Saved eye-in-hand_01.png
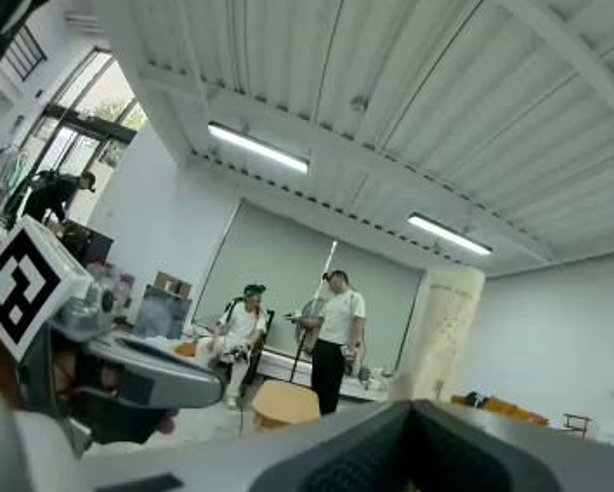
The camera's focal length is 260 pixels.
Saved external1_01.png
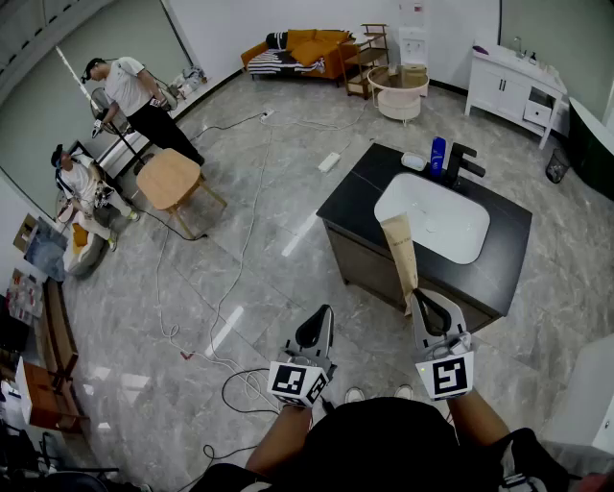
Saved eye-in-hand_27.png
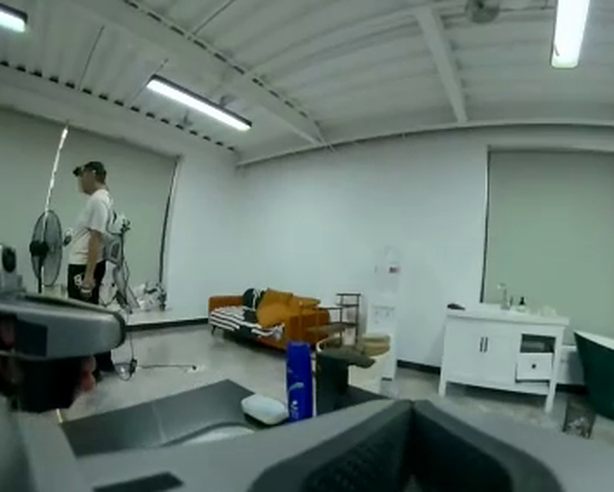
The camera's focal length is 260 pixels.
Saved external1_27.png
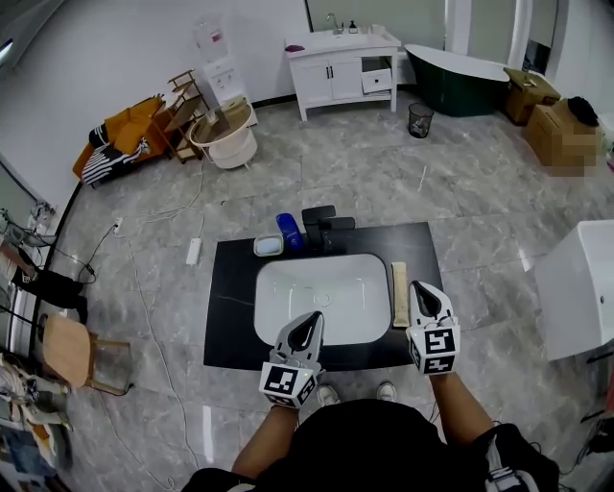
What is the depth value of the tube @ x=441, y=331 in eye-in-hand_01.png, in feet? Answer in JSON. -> {"estimate_ft": 0.4}
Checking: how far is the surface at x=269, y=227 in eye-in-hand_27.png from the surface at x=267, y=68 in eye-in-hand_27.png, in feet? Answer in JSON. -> {"estimate_ft": 7.5}
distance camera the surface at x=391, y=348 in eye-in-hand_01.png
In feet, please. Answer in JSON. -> {"estimate_ft": 13.9}
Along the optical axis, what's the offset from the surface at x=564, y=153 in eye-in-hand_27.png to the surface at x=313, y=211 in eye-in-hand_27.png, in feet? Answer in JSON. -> {"estimate_ft": 6.5}
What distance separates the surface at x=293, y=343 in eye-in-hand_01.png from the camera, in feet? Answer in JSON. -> {"estimate_ft": 14.3}
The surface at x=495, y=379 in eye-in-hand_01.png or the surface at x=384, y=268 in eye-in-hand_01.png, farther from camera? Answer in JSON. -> {"estimate": "surface at x=384, y=268 in eye-in-hand_01.png"}
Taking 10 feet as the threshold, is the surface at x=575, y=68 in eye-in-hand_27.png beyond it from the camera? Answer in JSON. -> {"estimate": false}
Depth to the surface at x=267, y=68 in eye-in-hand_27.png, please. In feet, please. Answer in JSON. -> {"estimate_ft": 8.3}
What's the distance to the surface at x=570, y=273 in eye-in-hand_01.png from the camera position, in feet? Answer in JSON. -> {"estimate_ft": 7.4}
